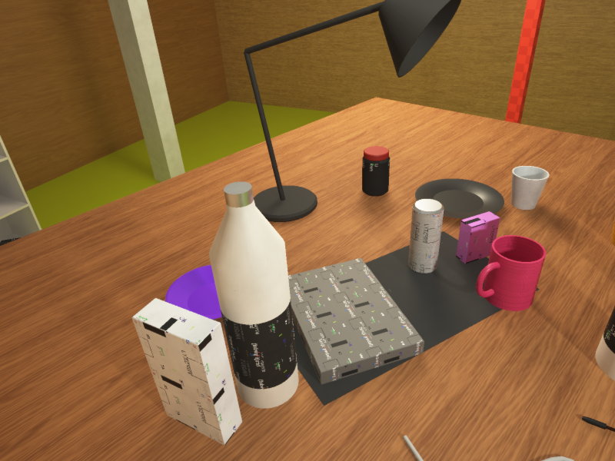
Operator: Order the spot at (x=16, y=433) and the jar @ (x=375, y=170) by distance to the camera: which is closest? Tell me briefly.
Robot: That would be the spot at (x=16, y=433).
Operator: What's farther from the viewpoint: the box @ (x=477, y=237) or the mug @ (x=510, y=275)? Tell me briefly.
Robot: The farther one is the box.
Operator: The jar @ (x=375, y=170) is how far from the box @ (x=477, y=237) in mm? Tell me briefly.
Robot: About 319mm apart.
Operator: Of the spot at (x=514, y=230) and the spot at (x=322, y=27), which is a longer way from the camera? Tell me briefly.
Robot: Probably the spot at (x=514, y=230).
